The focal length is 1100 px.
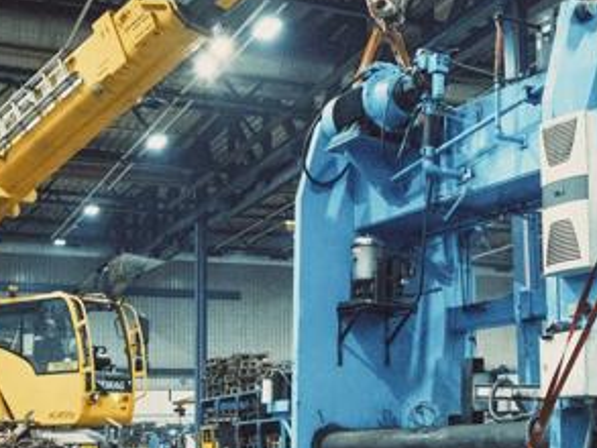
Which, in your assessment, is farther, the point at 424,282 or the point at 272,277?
the point at 272,277

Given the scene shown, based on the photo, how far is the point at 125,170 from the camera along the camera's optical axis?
69.9 ft

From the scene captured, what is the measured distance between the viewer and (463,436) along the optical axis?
541 cm

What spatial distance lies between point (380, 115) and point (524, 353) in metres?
1.73

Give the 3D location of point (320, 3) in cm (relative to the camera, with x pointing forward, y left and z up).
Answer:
(1404, -30, 280)

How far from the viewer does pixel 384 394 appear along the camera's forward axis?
697 cm

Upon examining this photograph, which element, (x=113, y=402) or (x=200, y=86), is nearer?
(x=113, y=402)

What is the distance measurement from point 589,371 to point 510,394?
72cm

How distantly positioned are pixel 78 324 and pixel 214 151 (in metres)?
12.6

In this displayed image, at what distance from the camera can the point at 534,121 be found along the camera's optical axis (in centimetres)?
570

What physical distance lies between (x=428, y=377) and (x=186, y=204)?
19.2 m

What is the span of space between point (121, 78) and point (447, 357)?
4364 millimetres

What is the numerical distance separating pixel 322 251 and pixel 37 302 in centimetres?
556

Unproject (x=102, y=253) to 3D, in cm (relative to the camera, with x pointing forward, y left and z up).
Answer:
(3165, 546, -85)

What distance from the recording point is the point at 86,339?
1163 centimetres

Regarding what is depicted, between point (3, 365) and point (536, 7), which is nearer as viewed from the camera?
point (3, 365)

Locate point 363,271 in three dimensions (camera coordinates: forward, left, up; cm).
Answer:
(684, -41, -30)

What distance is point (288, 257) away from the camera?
34.4 metres

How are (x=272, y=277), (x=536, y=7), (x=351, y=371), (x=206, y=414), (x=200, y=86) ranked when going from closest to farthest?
(x=351, y=371), (x=536, y=7), (x=200, y=86), (x=206, y=414), (x=272, y=277)

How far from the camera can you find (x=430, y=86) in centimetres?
624

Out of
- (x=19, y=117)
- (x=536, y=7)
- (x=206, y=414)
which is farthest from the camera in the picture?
(x=206, y=414)

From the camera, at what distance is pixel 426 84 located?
20.6ft

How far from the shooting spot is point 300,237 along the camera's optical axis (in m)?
6.98
